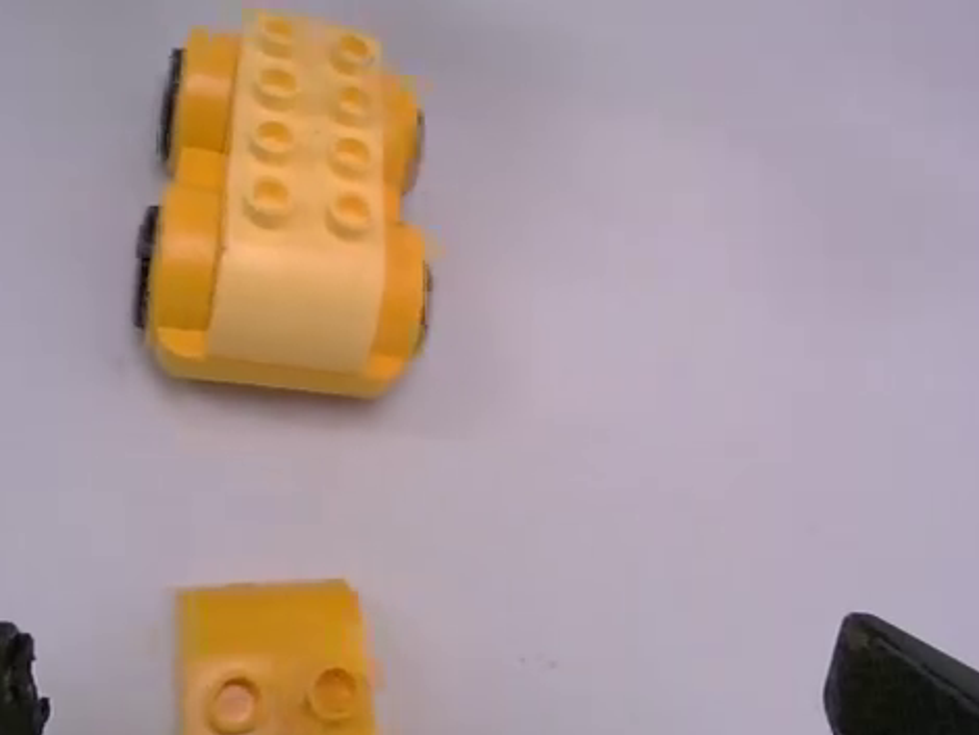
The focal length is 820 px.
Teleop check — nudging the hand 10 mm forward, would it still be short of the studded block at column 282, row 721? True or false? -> true
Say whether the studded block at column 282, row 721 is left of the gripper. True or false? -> true
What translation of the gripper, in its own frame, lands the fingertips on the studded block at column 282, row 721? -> left: 25 mm / down: 37 mm / forward: 24 mm
